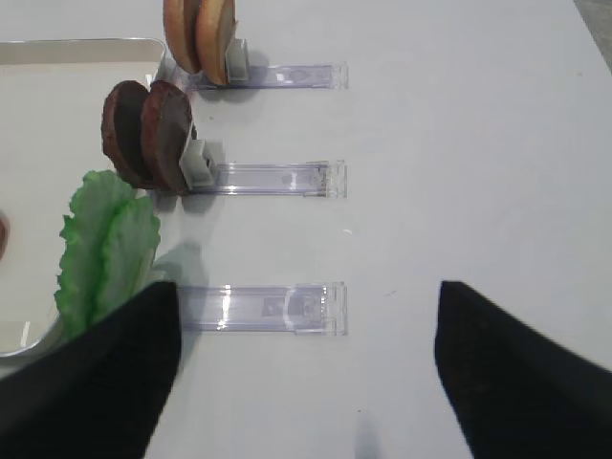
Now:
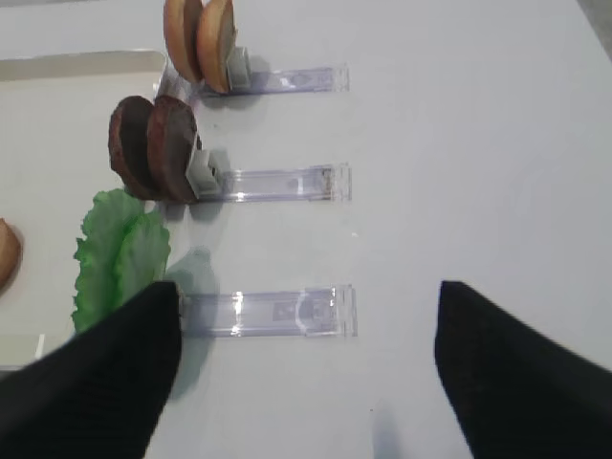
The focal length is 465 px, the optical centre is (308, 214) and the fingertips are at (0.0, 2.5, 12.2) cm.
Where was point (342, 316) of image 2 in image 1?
[333, 313]
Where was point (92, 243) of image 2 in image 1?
[79, 222]
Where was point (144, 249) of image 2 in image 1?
[133, 233]
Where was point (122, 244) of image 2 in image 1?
[111, 226]
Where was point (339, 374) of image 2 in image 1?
[328, 372]
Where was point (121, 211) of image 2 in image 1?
[112, 193]
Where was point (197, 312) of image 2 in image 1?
[185, 304]
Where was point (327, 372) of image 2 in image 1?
[316, 370]
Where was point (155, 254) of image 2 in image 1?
[144, 241]
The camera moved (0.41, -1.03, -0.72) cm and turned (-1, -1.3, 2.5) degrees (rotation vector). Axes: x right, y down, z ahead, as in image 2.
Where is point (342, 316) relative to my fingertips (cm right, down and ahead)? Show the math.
In image 1: (333, 313)
Lens distortion: small, but the shift is too small to rely on once the turn is undone
Estimated depth ≈ 35.0 cm
Right of the camera = (x − centre x) × depth / focal length = (342 − 308) × 35.0 / 465 = 2.6 cm
Down from the camera = (y − centre y) × depth / focal length = (316 − 214) × 35.0 / 465 = 7.7 cm
From the fingertips = (right, down, depth) − fingertips = (2.6, 7.7, 35.0) − (0.0, 2.5, 12.2) = (2.6, 5.2, 22.8) cm
Between the fingers? no
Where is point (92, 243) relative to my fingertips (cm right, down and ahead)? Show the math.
In image 1: (79, 222)
Lens distortion: small, but the shift is too small to rely on once the turn is undone
Estimated depth ≈ 25.8 cm
Right of the camera = (x − centre x) × depth / focal length = (92 − 308) × 25.8 / 465 = -12.0 cm
Down from the camera = (y − centre y) × depth / focal length = (243 − 214) × 25.8 / 465 = 1.6 cm
From the fingertips = (right, down, depth) − fingertips = (-12.0, 1.6, 25.8) − (0.0, 2.5, 12.2) = (-12.0, -0.9, 13.6) cm
Between the fingers? no
